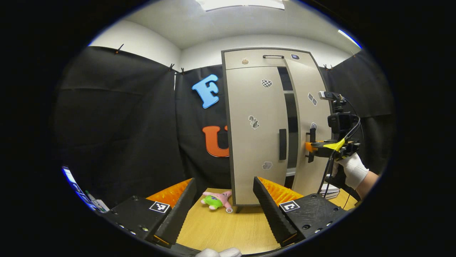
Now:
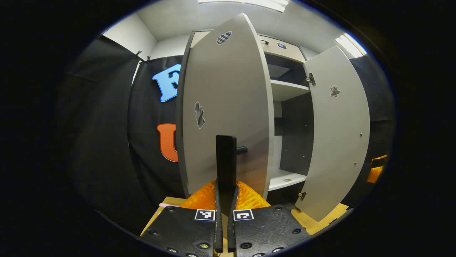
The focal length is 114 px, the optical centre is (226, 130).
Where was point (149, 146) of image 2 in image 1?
[196, 145]
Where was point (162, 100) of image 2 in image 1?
[204, 106]
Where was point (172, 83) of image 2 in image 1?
[211, 92]
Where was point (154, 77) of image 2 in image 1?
[193, 88]
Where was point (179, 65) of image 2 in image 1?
[214, 76]
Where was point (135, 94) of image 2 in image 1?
[178, 102]
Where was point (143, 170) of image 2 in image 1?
[189, 164]
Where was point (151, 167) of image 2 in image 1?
[197, 162]
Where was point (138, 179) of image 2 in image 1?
[183, 173]
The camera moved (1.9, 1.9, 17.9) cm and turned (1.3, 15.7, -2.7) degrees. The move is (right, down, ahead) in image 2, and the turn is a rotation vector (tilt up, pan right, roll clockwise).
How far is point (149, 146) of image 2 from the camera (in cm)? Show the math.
In image 1: (196, 145)
Lens distortion: too large to triangulate
Depth ≈ 61.6 cm
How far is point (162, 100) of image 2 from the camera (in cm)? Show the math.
In image 1: (204, 106)
Lens distortion: too large to triangulate
Depth ≈ 64.2 cm
